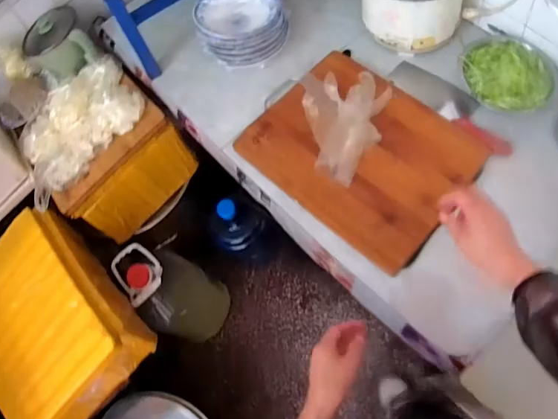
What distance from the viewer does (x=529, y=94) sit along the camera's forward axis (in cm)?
75.7

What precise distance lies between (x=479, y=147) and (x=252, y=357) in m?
1.025

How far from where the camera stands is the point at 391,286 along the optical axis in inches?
28.40

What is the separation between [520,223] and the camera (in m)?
0.729

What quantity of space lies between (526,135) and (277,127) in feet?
1.537

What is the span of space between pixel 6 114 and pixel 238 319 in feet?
3.172

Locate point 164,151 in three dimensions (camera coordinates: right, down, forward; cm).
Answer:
(-27.9, -13.6, 107.7)

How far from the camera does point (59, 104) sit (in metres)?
0.994

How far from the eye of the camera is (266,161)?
810mm

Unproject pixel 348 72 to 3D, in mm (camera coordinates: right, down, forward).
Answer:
(132, -267, 860)

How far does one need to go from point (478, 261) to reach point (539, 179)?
0.370 metres

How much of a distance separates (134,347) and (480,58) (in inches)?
37.43

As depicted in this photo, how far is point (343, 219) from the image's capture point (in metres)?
0.746

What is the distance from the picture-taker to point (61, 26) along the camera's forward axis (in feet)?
3.285

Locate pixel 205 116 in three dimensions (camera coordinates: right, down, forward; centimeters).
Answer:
(-15.4, -18.8, 92.7)

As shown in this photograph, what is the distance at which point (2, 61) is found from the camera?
0.970 metres

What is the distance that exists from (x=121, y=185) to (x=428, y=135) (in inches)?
27.59

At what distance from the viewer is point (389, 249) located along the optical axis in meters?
0.723
